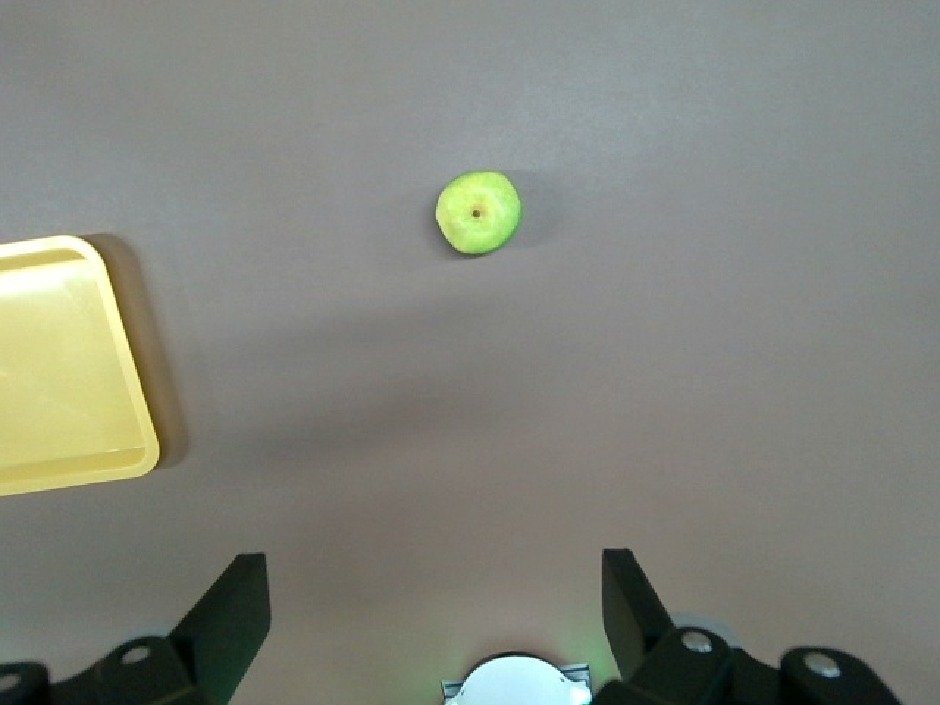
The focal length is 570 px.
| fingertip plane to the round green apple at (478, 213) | 36.9 cm. |
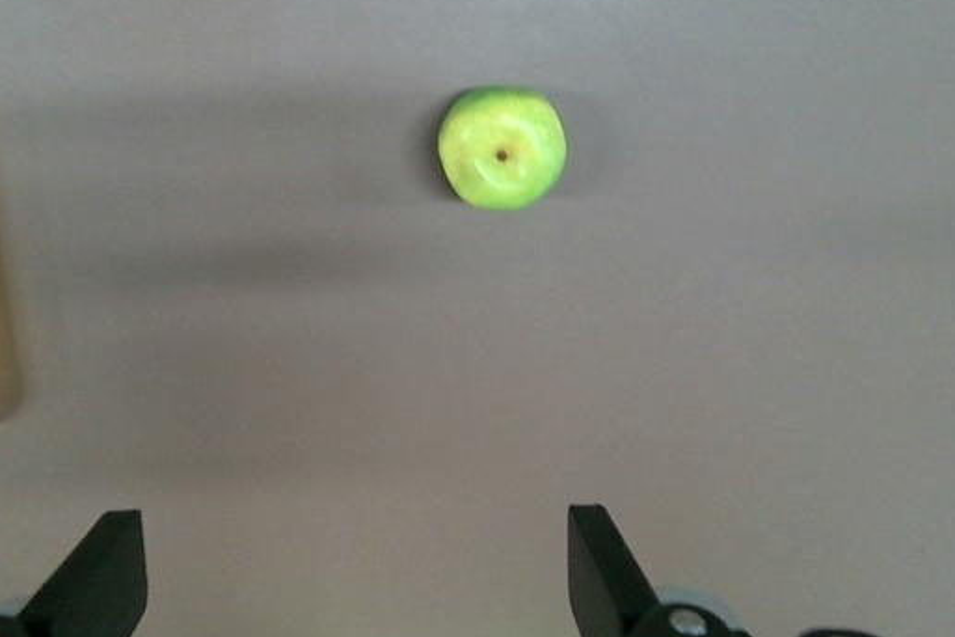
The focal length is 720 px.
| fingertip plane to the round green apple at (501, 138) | 28.2 cm. |
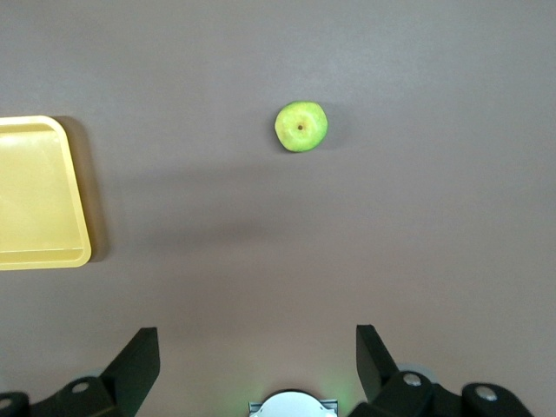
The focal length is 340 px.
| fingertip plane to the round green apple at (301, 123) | 34.2 cm. |
